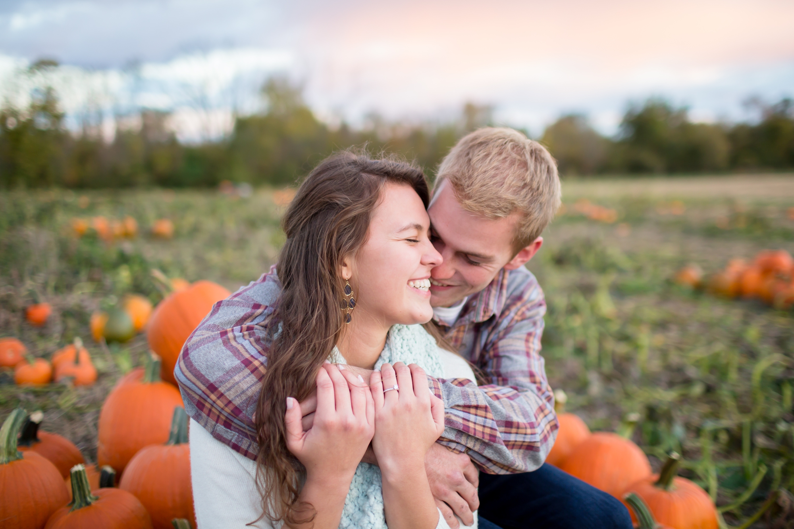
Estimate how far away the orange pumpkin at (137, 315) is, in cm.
344.5
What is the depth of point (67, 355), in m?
2.773
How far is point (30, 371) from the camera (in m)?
2.643
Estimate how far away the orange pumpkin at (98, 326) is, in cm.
322.5
